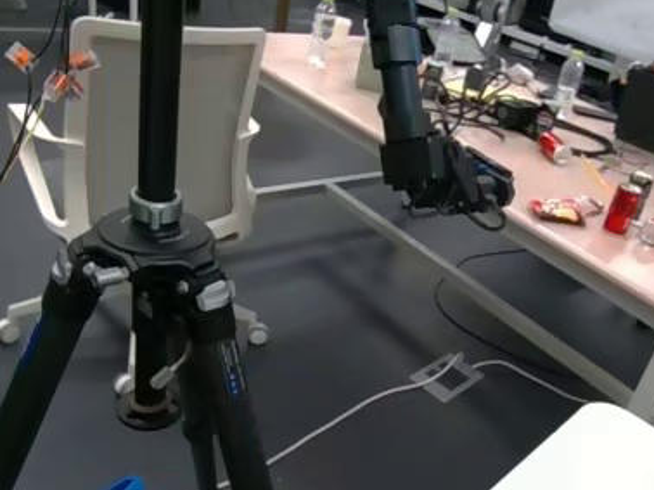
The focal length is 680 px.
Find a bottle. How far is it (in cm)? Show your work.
Location: (570, 82)
Edge pixels: (559, 113), (580, 50)
Span in pixels = √((580 − 559)² + (113 − 50)²) = 66 px
True span ≈ 20.9 cm
Depth = focal length × true span ÷ span in pixels = 680 × 20.9 ÷ 66 = 215.3 cm
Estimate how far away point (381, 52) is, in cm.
52.5
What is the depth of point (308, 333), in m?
2.210
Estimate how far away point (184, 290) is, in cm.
59.5
